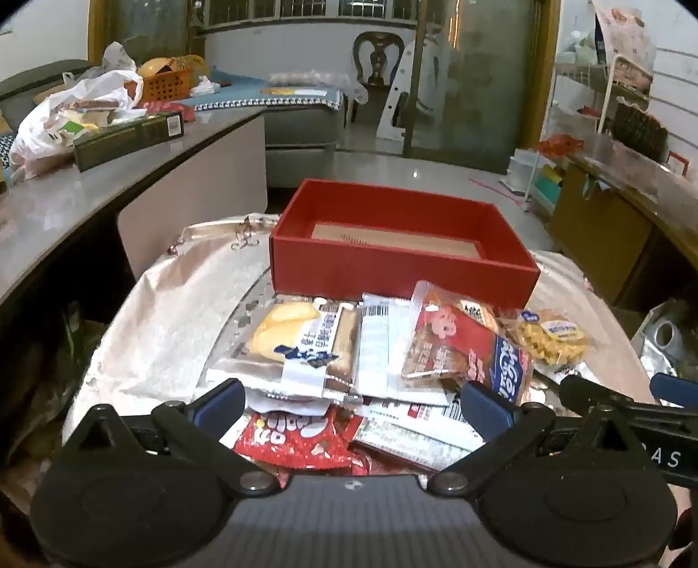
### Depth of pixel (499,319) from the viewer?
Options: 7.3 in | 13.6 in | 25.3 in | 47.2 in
13.6 in

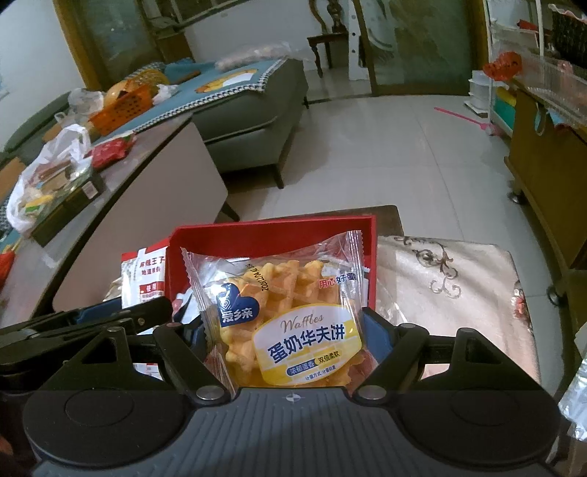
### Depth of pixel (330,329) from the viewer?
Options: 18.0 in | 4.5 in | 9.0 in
4.5 in

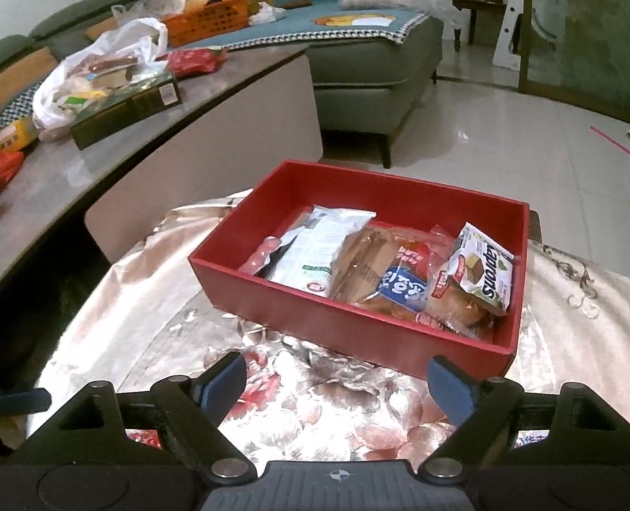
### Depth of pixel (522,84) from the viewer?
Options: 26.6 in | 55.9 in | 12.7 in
55.9 in

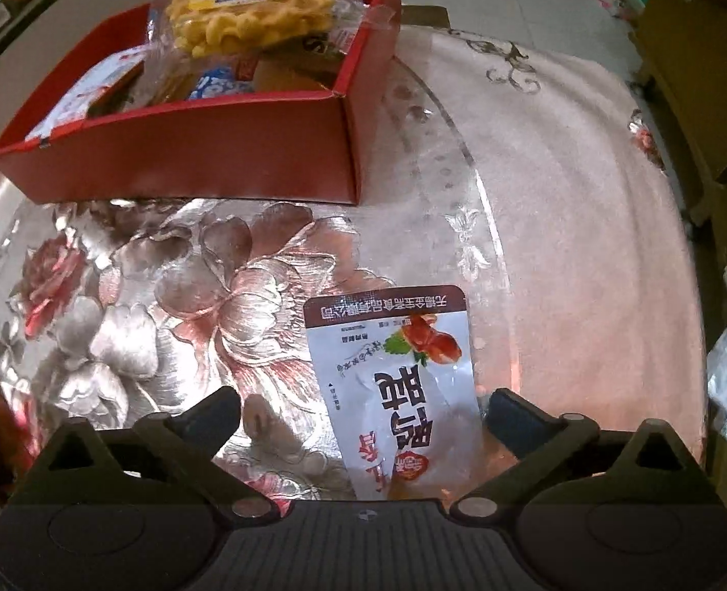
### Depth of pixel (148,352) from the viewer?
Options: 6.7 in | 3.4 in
6.7 in

